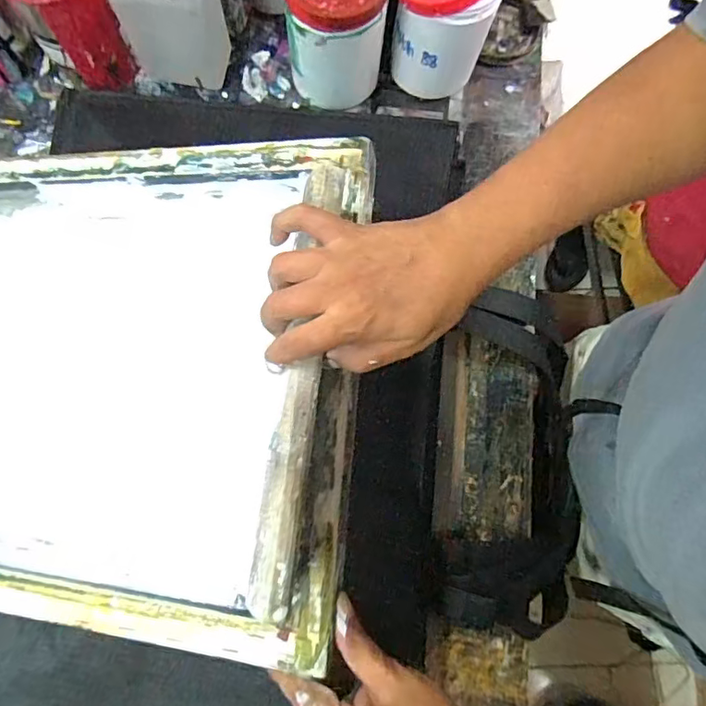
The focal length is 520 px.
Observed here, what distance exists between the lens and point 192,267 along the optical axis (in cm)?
51.3

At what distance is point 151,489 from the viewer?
1.563 feet

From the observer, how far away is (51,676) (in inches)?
19.53

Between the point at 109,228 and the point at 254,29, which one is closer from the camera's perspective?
the point at 109,228

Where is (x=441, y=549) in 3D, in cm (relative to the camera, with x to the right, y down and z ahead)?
(8.7, 19.4, 54.5)

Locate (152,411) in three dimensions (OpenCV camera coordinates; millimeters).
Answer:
(-197, 56, 506)

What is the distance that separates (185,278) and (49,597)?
296mm

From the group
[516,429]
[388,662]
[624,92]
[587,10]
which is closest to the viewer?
[624,92]

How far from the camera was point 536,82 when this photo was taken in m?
0.638

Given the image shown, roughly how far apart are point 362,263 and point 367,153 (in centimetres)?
14.6

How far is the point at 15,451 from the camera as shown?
50.9 cm

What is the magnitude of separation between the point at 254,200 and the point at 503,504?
39.3 centimetres

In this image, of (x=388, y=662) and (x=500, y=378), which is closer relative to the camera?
(x=388, y=662)

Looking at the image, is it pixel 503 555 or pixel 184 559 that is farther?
pixel 503 555

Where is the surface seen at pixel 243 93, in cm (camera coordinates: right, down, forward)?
(-13.2, -31.2, 60.1)

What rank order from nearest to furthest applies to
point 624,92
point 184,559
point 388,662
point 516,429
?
point 624,92 → point 388,662 → point 184,559 → point 516,429

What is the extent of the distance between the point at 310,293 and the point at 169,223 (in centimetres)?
25.7

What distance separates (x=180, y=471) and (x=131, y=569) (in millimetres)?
87

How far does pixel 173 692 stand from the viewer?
20.52 inches

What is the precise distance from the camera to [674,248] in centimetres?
78.8

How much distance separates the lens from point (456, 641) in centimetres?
53.3

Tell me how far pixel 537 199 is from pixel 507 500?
0.340m

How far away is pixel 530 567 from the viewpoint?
1.780 ft
